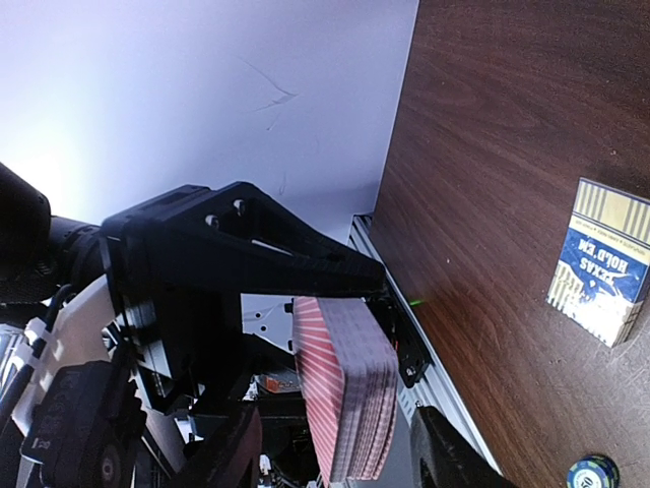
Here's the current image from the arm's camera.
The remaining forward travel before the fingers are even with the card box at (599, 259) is 8.8cm.
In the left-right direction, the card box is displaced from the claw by 16.5cm right.
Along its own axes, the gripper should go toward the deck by 0.2cm right and 2.0cm up.
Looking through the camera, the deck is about 8.3cm away.
